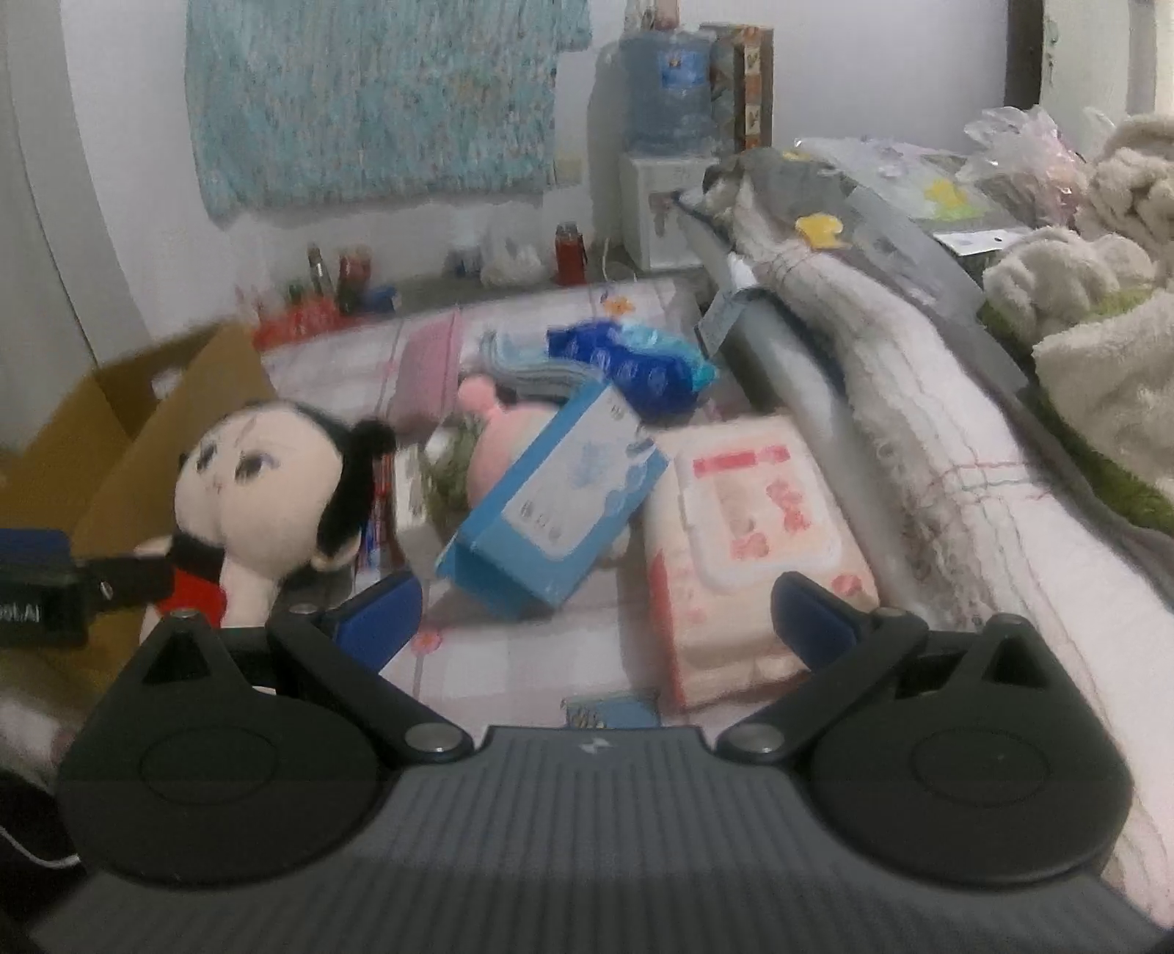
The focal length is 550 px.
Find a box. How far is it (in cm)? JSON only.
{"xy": [536, 534], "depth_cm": 28.8}
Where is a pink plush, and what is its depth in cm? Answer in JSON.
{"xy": [511, 428], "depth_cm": 33.5}
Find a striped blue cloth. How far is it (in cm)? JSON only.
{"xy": [312, 100], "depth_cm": 130.3}
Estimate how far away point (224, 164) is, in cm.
134.7
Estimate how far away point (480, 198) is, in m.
1.670
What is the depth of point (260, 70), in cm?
117.7
